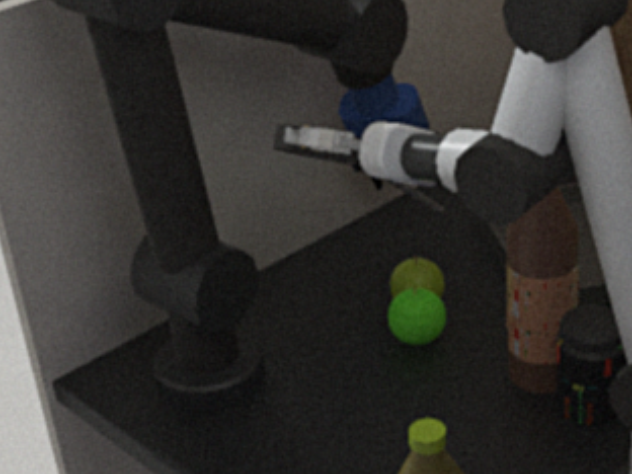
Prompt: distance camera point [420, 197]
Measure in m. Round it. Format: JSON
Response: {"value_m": 1.7}

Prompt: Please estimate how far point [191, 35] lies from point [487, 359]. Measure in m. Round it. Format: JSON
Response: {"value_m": 0.5}

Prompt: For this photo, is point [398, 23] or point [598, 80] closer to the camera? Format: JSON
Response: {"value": "point [598, 80]"}

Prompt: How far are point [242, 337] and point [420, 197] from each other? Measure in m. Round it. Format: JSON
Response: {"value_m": 0.3}

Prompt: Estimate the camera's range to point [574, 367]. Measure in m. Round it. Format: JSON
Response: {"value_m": 1.4}

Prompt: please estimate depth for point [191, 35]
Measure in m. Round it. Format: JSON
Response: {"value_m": 1.5}

